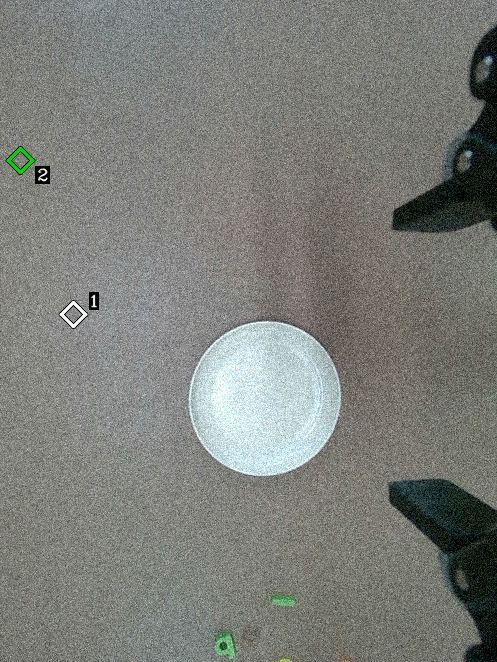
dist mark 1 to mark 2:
20.2 centimeters
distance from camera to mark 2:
51.7 centimeters
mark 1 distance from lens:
53.2 centimeters
